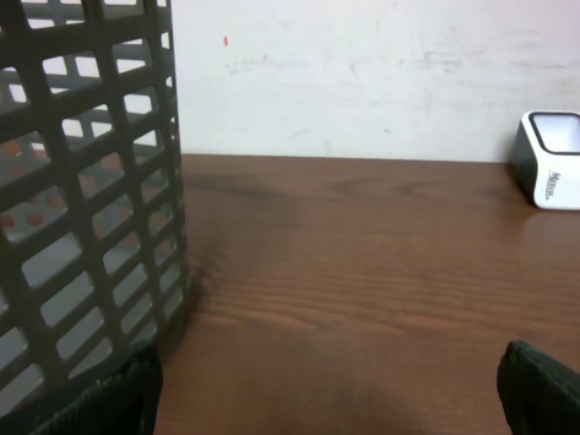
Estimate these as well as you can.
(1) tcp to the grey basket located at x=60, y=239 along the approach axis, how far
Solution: 7.7 centimetres
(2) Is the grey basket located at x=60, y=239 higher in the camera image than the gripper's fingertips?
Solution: Yes
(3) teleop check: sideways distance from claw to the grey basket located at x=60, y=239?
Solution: Left by 11.4 centimetres
